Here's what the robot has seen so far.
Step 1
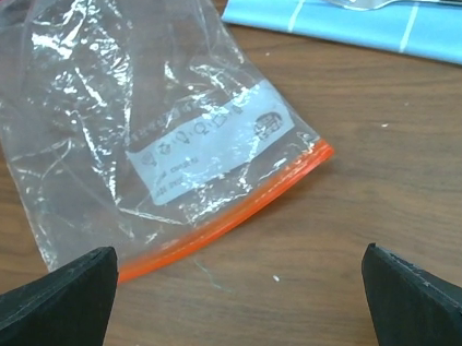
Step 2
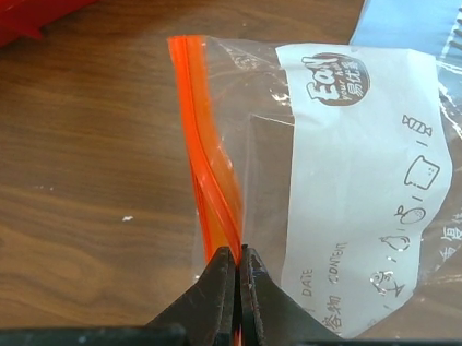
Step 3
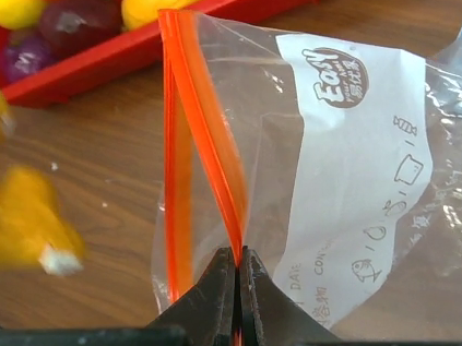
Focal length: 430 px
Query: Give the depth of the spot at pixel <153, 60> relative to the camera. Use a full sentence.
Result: Along the camera's viewing axis, the spot at pixel <153, 60> is 17 in out.
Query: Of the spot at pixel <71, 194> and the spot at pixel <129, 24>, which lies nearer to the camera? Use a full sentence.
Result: Between the spot at pixel <71, 194> and the spot at pixel <129, 24>, the one closer to the camera is the spot at pixel <129, 24>.
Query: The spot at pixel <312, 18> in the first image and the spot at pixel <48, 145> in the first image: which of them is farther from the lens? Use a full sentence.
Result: From the camera's viewpoint, the farther of the spot at pixel <312, 18> in the first image and the spot at pixel <48, 145> in the first image is the spot at pixel <48, 145> in the first image.
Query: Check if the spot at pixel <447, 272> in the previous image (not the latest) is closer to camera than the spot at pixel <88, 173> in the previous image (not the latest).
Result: Yes
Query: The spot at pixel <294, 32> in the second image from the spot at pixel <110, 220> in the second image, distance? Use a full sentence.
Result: In the real scene, the spot at pixel <294, 32> in the second image and the spot at pixel <110, 220> in the second image are separated by 8 in, point to point.
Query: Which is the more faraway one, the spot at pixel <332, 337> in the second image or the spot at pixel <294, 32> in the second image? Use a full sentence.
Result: Comparing the spot at pixel <294, 32> in the second image and the spot at pixel <332, 337> in the second image, the more distant object is the spot at pixel <294, 32> in the second image.
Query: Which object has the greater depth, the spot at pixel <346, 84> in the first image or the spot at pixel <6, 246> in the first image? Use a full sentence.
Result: Of the spot at pixel <346, 84> in the first image and the spot at pixel <6, 246> in the first image, the camera is farther from the spot at pixel <6, 246> in the first image.
